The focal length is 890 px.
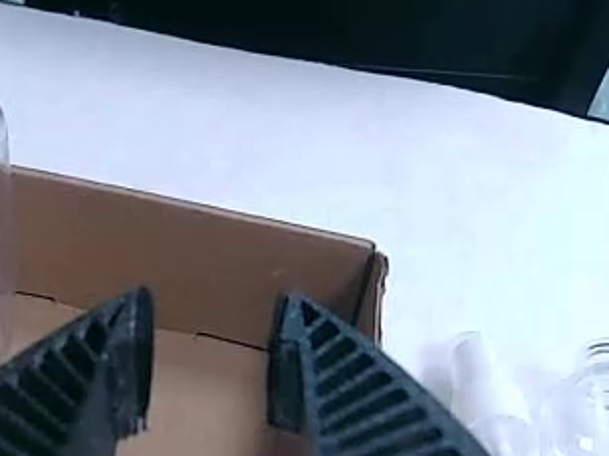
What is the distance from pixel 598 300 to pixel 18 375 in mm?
340

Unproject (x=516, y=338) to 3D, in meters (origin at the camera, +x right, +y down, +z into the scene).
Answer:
(0.086, 0.044, 0.379)

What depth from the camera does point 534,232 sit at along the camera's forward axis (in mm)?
442

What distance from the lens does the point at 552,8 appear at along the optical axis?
0.693m

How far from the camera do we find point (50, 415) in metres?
0.105

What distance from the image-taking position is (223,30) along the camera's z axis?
710 millimetres

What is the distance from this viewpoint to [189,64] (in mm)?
530

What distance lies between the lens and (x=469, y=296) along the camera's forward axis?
15.51 inches

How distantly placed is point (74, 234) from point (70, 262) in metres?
0.013

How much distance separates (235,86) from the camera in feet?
1.698

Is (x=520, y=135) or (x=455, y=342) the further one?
(x=520, y=135)

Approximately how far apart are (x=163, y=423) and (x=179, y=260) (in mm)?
57

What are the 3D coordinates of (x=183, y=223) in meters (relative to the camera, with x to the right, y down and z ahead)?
(-0.043, -0.002, 0.313)

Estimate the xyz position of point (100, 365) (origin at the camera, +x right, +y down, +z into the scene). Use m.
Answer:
(-0.027, 0.018, 0.116)

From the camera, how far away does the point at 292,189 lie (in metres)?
0.440

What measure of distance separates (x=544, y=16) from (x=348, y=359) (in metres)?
0.631

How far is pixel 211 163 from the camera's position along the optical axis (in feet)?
1.465

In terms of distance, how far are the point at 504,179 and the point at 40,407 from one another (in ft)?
1.312
